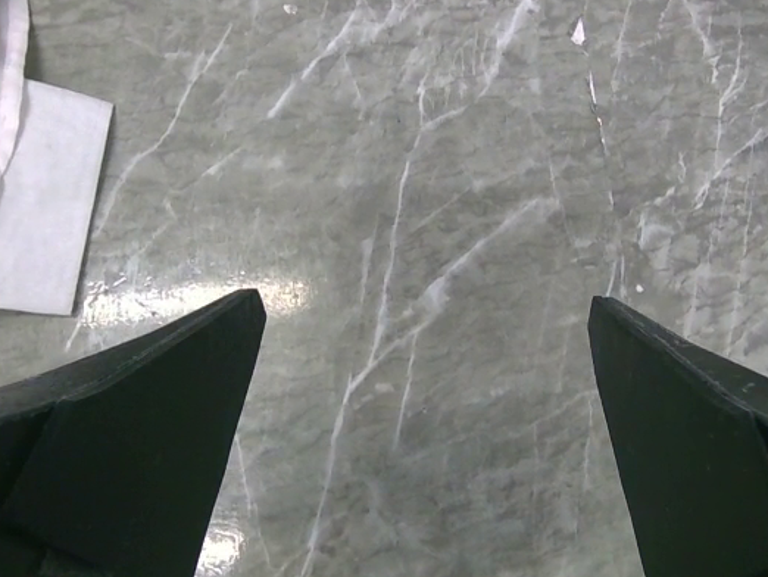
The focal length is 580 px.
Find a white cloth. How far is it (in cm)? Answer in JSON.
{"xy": [31, 245], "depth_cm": 26.0}
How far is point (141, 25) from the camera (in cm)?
30.4
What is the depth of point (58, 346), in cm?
26.5
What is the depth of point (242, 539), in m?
0.27
